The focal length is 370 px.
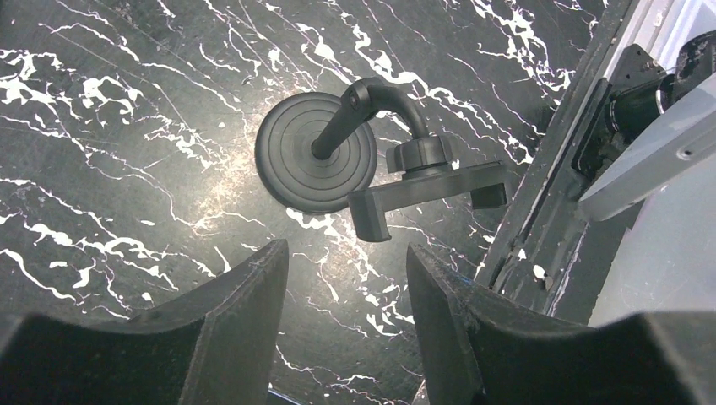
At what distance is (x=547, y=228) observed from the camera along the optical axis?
0.41 meters

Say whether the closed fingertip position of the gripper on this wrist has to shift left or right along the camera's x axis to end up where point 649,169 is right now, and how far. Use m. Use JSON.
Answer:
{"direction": "right", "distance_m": 0.074}

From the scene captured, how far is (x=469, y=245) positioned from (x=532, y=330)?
334 mm

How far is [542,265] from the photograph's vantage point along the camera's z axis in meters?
0.41

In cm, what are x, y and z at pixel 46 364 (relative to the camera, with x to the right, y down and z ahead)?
(-3.0, 1.5, 3.5)

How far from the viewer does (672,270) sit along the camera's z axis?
1.519ft

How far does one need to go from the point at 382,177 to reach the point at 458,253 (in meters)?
0.11

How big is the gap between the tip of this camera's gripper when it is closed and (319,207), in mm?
188

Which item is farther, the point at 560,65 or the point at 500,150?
the point at 560,65

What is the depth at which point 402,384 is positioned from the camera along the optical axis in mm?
350

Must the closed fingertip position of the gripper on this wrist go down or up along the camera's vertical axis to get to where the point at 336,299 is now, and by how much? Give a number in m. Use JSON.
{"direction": "down", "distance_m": 0.069}

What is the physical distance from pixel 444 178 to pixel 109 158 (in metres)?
0.27

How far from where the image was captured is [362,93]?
0.19 m

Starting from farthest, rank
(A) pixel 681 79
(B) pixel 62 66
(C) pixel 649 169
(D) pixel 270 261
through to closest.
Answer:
(A) pixel 681 79 > (B) pixel 62 66 > (D) pixel 270 261 > (C) pixel 649 169

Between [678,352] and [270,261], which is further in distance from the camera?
[270,261]

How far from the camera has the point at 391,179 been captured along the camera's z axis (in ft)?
1.19

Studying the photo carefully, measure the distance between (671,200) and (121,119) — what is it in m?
0.64

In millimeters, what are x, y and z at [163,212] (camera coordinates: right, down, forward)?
(-156, 5, 302)

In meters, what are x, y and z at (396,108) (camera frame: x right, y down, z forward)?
(0.021, -0.046, 0.172)

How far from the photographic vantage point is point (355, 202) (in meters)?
0.16

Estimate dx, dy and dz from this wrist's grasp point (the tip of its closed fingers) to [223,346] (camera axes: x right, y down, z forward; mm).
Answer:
(-24, 11, -75)

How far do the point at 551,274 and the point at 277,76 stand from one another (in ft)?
1.19

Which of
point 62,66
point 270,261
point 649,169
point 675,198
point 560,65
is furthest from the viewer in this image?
point 675,198

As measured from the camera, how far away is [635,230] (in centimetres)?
45.0

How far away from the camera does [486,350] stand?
0.06 metres

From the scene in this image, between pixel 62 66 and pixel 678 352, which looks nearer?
pixel 678 352

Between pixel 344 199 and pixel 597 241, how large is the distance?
0.32 metres
